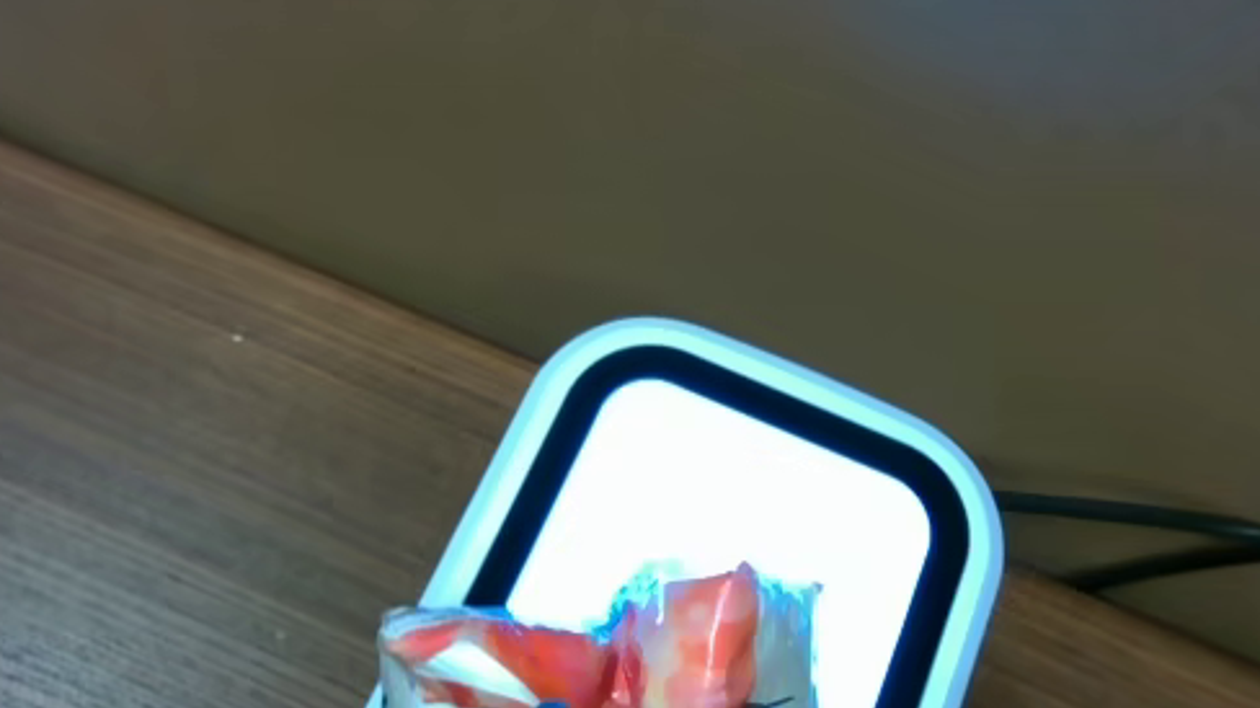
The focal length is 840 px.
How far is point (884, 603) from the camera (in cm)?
14.0
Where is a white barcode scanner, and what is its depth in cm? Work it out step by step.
Pixel: (695, 456)
Edge pixels: (513, 422), (967, 680)
Apparent size = √((967 − 513)² + (680 − 422)²) = 522 px
True size ≈ 8.7 cm
Distance = focal length × true size / apparent size = 840 × 8.7 / 522 = 14.0 cm
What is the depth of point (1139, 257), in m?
0.17
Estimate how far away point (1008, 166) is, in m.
0.17
